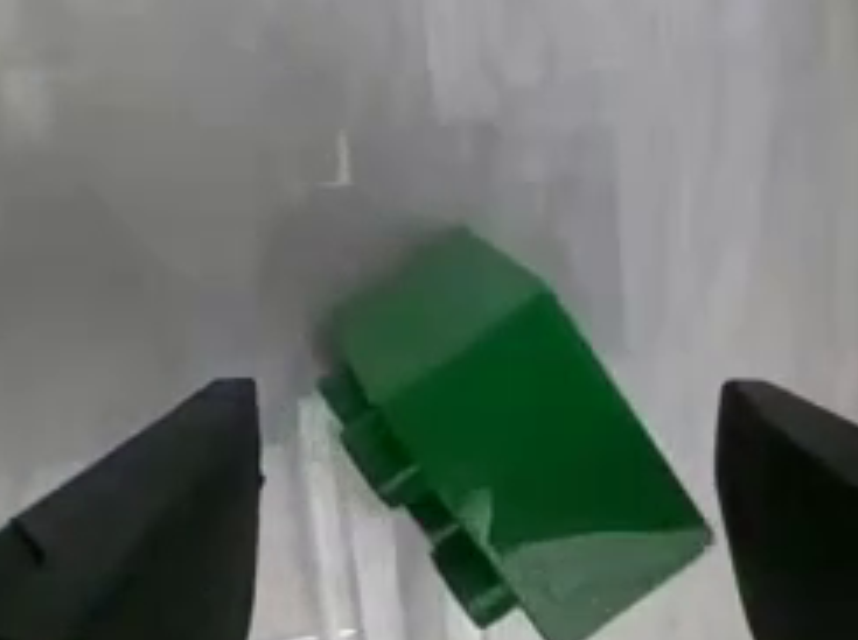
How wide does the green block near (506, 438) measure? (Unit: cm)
Around 2.4 centimetres, I'd say.

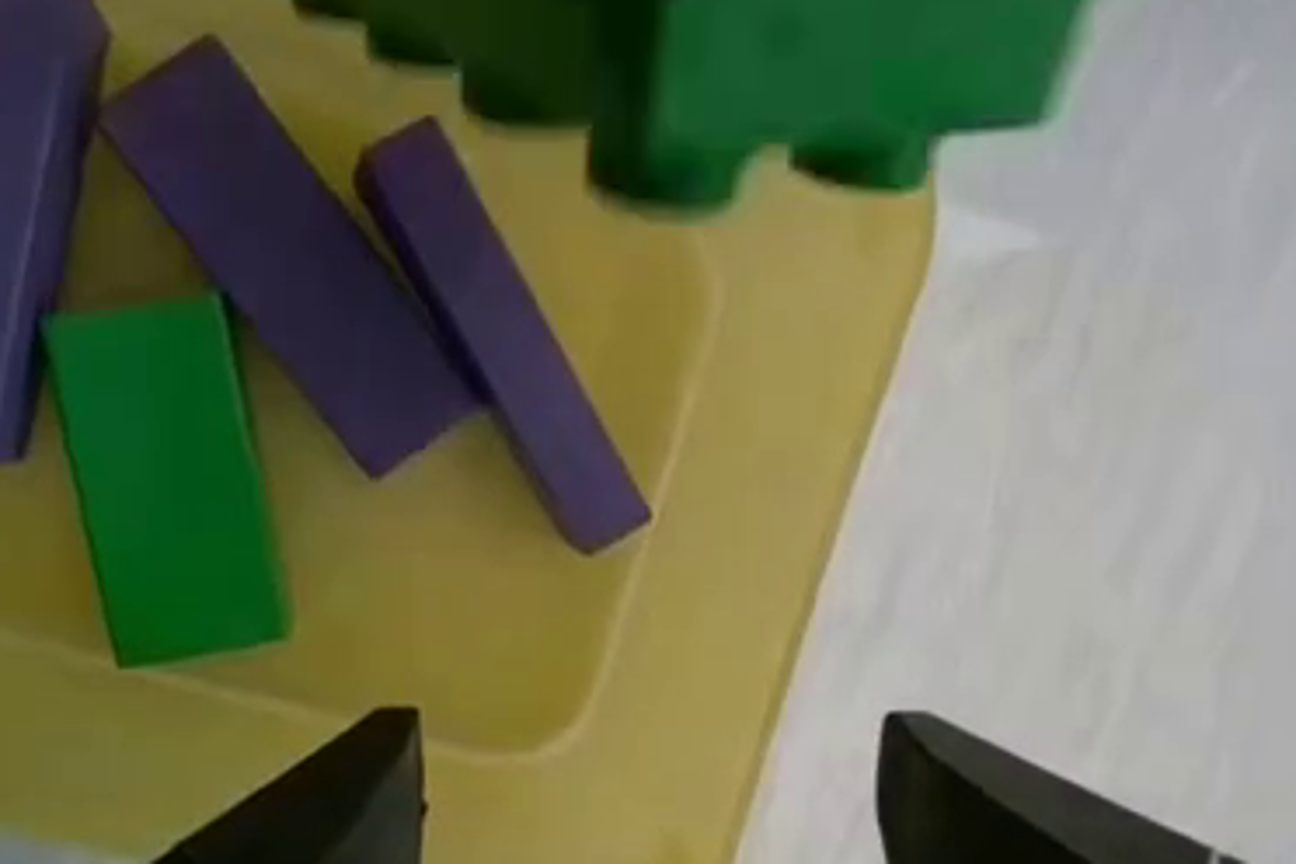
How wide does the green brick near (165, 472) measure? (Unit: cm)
Around 3.0 centimetres, I'd say.

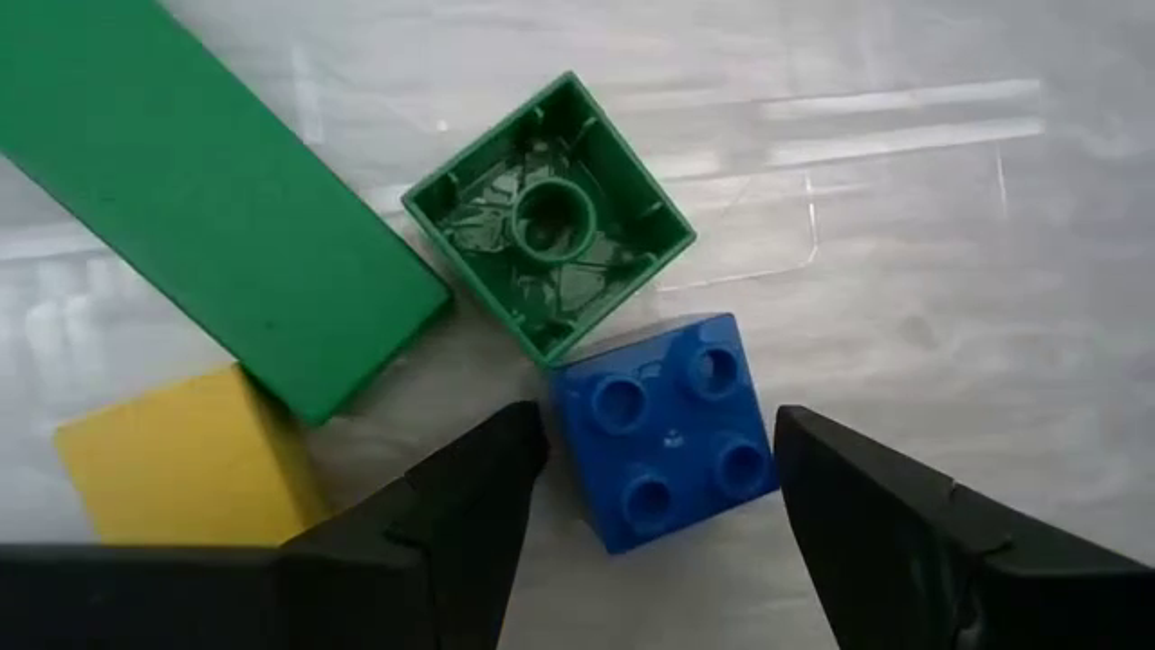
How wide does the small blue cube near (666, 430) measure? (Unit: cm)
Around 3.2 centimetres, I'd say.

